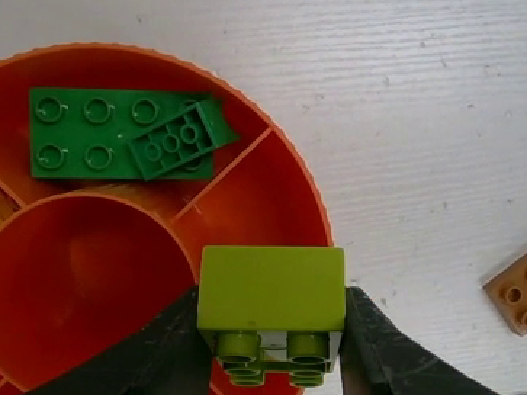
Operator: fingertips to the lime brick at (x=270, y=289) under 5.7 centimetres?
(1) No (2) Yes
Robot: 2
